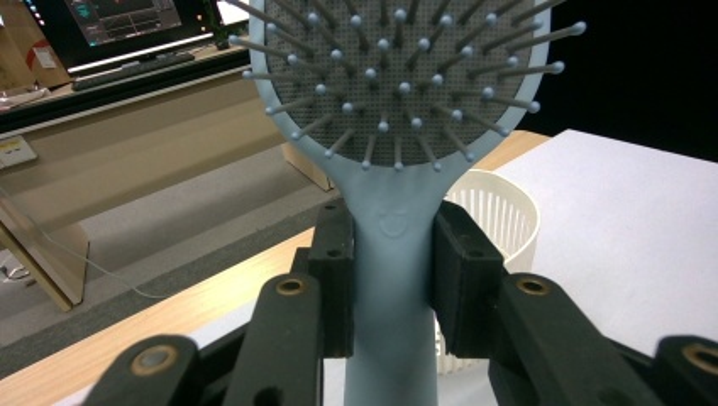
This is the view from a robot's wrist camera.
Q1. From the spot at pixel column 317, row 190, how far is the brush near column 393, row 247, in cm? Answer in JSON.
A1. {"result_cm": 191.9}

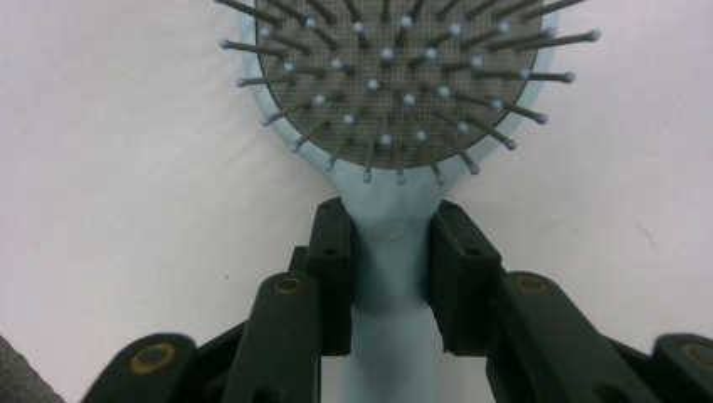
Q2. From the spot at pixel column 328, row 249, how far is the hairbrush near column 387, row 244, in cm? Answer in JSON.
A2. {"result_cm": 1.7}

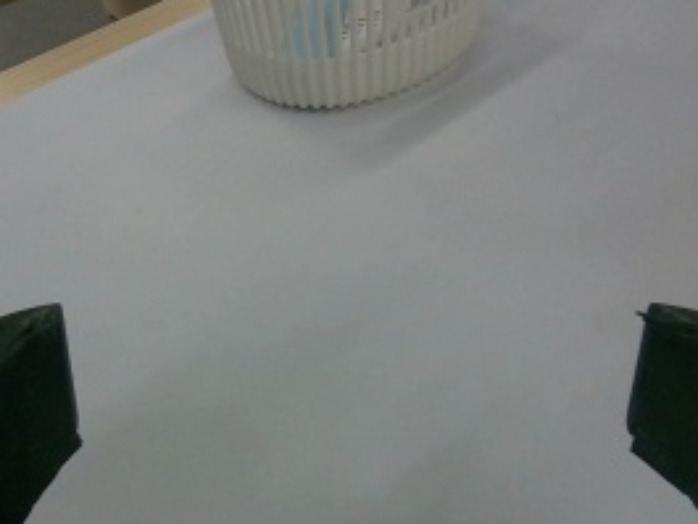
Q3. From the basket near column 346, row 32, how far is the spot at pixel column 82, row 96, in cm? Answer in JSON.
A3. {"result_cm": 18.1}

